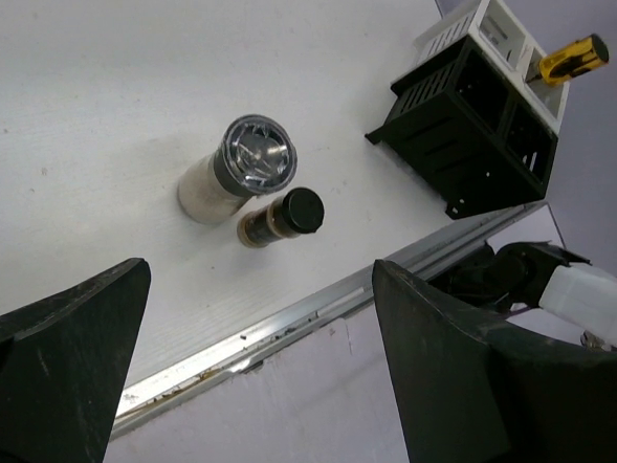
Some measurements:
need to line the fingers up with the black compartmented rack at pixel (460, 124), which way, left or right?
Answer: Hmm, right.
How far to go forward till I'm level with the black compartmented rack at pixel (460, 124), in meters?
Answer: 0.294 m.
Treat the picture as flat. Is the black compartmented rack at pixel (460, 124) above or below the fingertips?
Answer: The black compartmented rack at pixel (460, 124) appears above the fingertips in the picture.
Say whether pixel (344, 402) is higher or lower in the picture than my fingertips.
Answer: In the picture, pixel (344, 402) appears lower than the fingertips.
